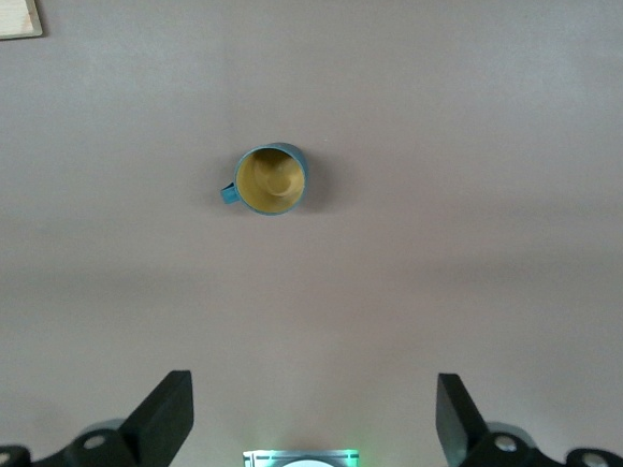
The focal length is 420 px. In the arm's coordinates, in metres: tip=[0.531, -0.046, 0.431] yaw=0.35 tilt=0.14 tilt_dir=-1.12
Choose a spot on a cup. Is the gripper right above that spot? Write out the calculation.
Cup: pixel (271, 175)
Going straight down, the gripper lands at: (330, 196)
Error right in the picture ≈ -0.081 m
Error up in the picture ≈ 0.031 m
Picture right, in the arm's axes = (cos(yaw), sin(yaw)) = (cos(0.35), sin(0.35)) = (0.939, 0.343)
Picture up, in the arm's axes = (-sin(yaw), cos(yaw)) = (-0.343, 0.939)
Move = error right * picture right + error up * picture up = -0.081 * (0.939, 0.343) + 0.031 * (-0.343, 0.939) = (-0.087, 0.001) m
Goal = tip + move = (0.531, -0.046) + (-0.087, 0.001) = (0.444, -0.045) m
Distance to move = sqrt((-0.087)^2 + 0.001^2) = 0.087 m
Lined up (within 0.02 m)? 0.087 >= 0.02, so no
